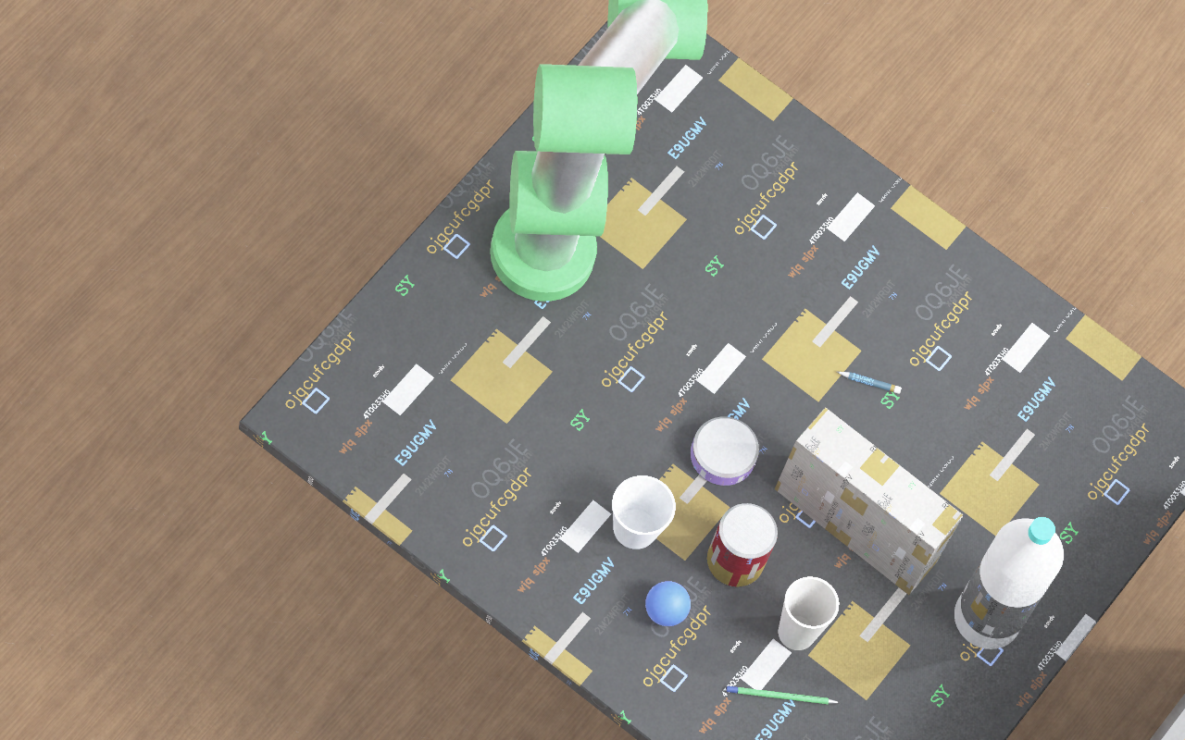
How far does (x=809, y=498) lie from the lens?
5.13 metres

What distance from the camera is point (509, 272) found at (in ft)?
17.12

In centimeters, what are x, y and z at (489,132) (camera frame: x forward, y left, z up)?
(601.9, 15.4, 35.5)

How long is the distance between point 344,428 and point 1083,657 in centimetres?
126.5

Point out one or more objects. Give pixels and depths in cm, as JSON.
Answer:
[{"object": "ball", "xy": [667, 603], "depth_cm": 504.0}]

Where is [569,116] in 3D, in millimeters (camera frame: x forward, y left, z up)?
(4799, 27, 303)

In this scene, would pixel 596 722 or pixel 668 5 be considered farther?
pixel 596 722

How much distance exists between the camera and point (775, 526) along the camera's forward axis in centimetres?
504.1

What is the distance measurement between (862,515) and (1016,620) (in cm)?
23.2

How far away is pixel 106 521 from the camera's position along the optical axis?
569.6 centimetres

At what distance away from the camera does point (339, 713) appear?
18.454ft

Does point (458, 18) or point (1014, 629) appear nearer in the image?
point (1014, 629)

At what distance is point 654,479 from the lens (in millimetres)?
5076

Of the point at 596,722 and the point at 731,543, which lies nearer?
the point at 731,543

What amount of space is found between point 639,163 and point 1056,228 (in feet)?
3.19

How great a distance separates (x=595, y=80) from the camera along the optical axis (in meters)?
4.81

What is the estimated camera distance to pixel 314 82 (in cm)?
601.6

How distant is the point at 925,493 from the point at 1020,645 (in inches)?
10.34
